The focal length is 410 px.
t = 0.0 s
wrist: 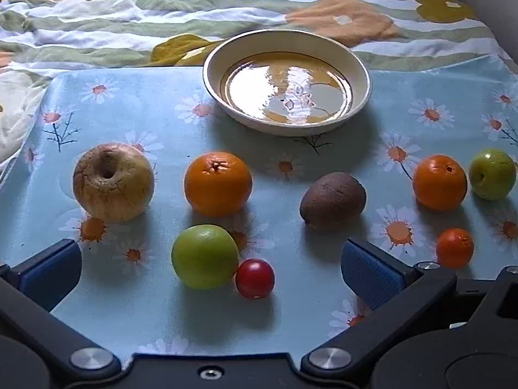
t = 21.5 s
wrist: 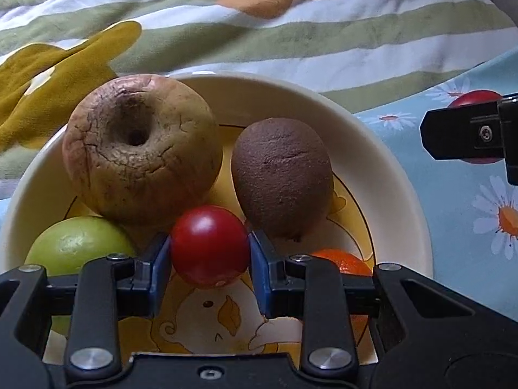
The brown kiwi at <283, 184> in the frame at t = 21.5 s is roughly 4.8 cm across.
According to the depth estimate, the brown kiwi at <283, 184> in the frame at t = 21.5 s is 17.9 cm from the camera.
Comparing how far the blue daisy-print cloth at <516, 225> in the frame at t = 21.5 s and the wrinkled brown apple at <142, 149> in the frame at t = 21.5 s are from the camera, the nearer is the wrinkled brown apple.
